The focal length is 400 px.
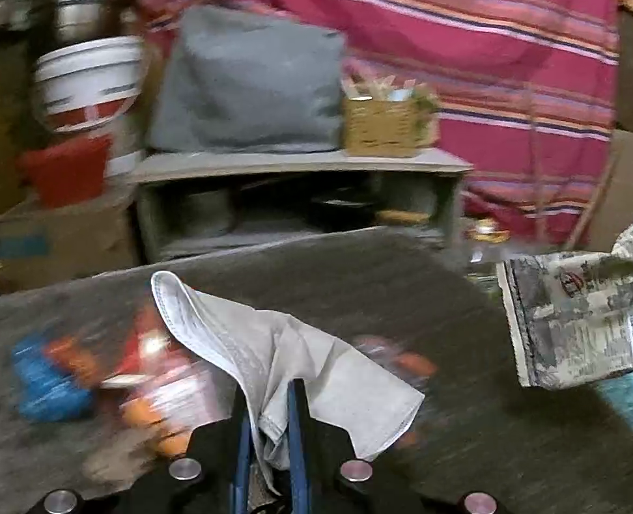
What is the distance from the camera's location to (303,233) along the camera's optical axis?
1.00 m

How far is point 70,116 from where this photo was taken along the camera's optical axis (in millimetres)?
841

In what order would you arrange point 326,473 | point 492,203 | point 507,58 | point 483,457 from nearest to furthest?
point 326,473
point 483,457
point 507,58
point 492,203

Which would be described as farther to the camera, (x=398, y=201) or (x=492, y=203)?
(x=492, y=203)

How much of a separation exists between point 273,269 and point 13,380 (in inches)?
13.11

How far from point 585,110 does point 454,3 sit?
0.70m

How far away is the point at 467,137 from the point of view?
1292mm

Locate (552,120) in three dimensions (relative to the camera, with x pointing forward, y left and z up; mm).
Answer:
(1306, -922, 541)

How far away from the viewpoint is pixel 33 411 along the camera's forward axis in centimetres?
24.8

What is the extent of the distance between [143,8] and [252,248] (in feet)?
3.17

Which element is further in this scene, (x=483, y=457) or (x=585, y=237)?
(x=585, y=237)

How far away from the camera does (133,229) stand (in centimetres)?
85.1

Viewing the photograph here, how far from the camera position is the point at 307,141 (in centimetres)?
91.5

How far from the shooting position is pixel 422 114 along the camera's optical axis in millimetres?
1051

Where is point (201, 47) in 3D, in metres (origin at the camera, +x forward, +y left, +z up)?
(0.819, 0.250, 0.495)

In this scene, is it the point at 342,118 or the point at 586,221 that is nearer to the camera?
the point at 342,118

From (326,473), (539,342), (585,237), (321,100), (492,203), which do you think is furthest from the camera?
(585,237)

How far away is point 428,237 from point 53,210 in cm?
87.7

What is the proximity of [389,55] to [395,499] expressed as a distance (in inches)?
50.11

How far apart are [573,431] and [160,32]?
1314 millimetres

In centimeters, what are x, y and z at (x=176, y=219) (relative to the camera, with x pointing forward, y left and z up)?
(96.1, 34.5, 9.8)

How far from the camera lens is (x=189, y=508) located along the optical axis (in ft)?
0.20

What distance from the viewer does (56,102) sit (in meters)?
0.83
